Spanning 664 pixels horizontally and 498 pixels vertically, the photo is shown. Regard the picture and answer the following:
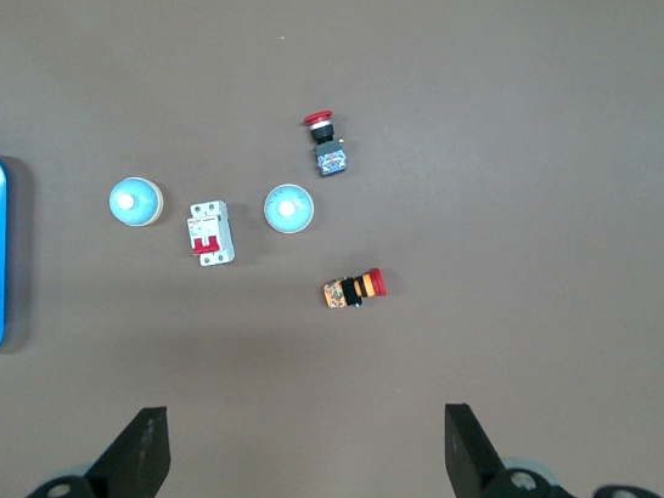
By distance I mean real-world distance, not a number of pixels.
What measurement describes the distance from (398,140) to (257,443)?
456mm

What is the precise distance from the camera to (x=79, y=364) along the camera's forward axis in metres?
0.642

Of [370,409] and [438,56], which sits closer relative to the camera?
[438,56]

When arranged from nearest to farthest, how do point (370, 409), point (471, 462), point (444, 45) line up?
point (471, 462) → point (444, 45) → point (370, 409)

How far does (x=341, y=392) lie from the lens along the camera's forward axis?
2.120ft

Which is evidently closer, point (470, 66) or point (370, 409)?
point (470, 66)

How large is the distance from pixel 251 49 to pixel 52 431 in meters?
0.585

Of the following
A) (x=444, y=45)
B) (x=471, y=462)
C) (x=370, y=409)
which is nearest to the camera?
(x=471, y=462)

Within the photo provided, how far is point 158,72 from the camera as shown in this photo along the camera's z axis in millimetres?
608

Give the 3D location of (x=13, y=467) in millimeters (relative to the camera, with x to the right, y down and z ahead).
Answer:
(-440, 302, 655)

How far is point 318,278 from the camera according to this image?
63.2 cm

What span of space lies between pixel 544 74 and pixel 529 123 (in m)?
0.066

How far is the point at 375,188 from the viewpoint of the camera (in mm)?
622

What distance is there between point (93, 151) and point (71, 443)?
1.321 ft

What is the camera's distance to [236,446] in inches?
25.70

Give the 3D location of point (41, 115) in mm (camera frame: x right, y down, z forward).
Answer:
(-379, -174, 612)

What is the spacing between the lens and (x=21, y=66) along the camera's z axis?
607 millimetres

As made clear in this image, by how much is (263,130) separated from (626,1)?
505mm

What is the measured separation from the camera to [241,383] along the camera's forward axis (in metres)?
0.645

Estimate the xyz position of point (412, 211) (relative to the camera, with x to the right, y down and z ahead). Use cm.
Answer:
(10.8, -4.9, 62.4)

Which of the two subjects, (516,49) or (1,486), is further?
(1,486)

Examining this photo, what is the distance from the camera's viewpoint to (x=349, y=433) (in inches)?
25.64

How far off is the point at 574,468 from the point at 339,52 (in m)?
0.656
